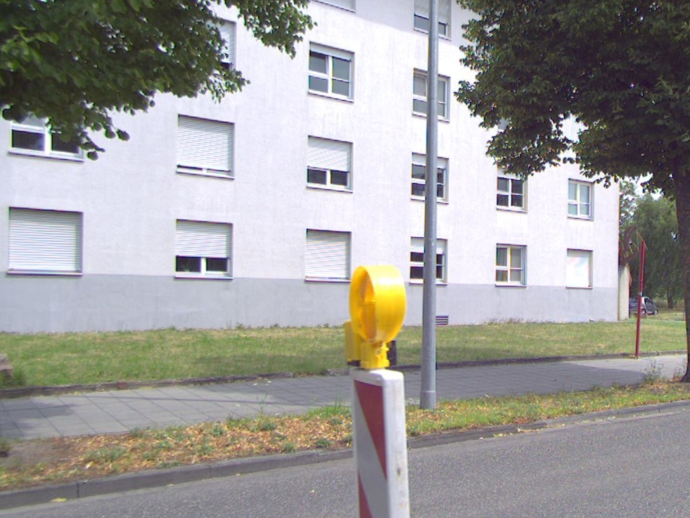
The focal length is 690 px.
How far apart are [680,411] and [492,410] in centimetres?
271

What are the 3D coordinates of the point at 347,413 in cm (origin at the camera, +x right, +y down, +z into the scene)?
(3, 167, 784)

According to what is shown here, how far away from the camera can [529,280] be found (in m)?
25.8

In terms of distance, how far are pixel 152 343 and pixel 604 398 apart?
9.42m

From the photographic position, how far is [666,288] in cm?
5982

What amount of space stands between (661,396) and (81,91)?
8.09 m

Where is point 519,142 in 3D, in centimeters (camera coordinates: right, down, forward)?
(305, -196, 1192)

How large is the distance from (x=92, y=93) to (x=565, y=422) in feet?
19.7

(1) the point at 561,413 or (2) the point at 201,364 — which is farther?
(2) the point at 201,364

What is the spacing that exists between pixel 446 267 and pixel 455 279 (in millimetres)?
534

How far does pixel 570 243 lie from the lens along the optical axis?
27.1 m

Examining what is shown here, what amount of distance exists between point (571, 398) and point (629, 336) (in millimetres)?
9343

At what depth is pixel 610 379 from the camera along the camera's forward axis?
10560 millimetres

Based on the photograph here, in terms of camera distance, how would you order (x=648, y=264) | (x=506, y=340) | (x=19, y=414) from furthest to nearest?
1. (x=648, y=264)
2. (x=506, y=340)
3. (x=19, y=414)

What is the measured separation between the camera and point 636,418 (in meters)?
8.07

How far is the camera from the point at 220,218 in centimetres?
2016

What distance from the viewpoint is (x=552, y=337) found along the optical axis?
1697 centimetres

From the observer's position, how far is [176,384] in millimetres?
10033

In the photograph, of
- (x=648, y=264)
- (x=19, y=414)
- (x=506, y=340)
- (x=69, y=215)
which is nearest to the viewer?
(x=19, y=414)

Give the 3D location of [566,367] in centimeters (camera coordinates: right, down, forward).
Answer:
(404, 190, 1217)

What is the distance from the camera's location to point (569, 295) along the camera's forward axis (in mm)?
26787

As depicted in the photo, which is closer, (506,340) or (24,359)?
(24,359)
